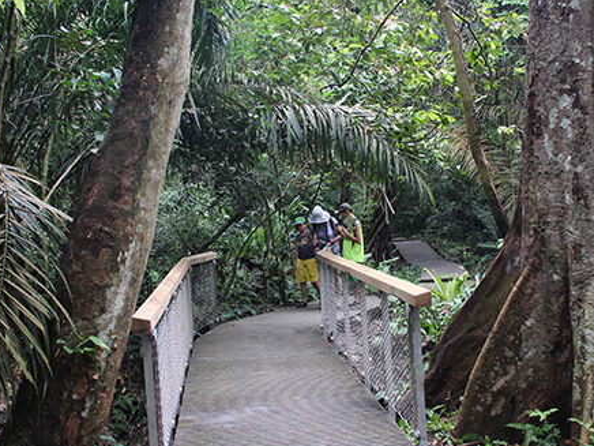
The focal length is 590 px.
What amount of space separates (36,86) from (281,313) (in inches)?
225

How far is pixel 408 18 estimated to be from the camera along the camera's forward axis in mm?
9212

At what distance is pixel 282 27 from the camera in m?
7.95

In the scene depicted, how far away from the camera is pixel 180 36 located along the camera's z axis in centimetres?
406

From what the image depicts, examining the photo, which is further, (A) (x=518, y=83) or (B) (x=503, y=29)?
(A) (x=518, y=83)

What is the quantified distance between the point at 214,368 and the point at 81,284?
7.15 feet

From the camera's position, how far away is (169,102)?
157 inches

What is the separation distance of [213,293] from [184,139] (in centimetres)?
230

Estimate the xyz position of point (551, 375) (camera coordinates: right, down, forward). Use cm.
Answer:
(157, 95, 358)

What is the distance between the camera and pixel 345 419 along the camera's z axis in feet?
12.7

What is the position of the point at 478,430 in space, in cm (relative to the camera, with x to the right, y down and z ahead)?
(113, 129, 362)

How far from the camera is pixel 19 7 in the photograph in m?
2.17

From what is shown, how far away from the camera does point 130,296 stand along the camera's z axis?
12.4ft

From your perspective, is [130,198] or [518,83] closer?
[130,198]

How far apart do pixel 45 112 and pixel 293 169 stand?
666cm

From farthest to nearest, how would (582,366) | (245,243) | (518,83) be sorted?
(518,83)
(245,243)
(582,366)

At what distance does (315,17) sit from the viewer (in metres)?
7.23

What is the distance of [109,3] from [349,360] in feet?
14.0

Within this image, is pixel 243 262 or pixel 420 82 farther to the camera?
pixel 243 262

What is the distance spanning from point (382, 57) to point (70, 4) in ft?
13.8

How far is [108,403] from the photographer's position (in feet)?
12.1

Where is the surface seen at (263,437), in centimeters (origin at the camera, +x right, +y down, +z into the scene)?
(-20, 133, 370)

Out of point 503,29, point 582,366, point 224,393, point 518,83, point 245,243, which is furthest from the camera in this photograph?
point 518,83
